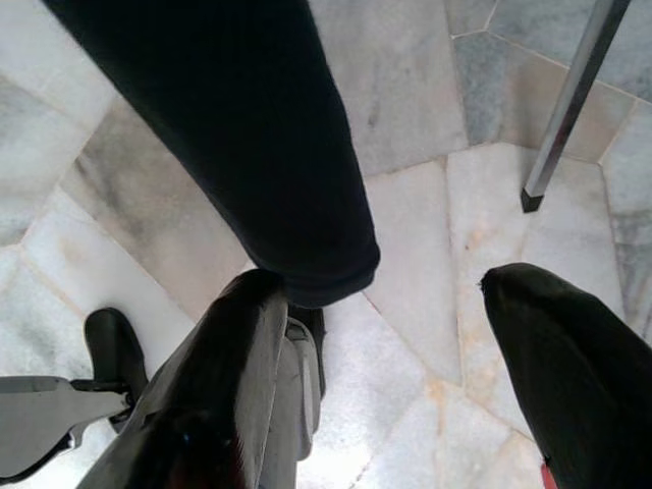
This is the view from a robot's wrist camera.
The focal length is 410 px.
(1) Range to the marble floor at pixel (429,204)?
A. 379 mm
B. 624 mm
Solution: B. 624 mm
(2) Does pixel (137,260) lie beyond 400 mm of the camera?
A. No
B. Yes
Solution: B. Yes
(3) Pixel (77,301): more than 1000 mm from the lens or not?
A. No
B. Yes
Solution: A. No
(4) Estimate the distance that separates the marble floor at pixel (429,204) and pixel (599,55).
A. 152 mm
B. 274 mm
C. 496 mm
Solution: B. 274 mm
(5) Depth-wise, pixel (599,55) or pixel (20,143): which comes first?
A. pixel (20,143)
B. pixel (599,55)
Solution: B. pixel (599,55)
(6) Calculate the distance from pixel (20,143) to pixel (137,260).
A. 403 mm
B. 259 mm
Solution: B. 259 mm
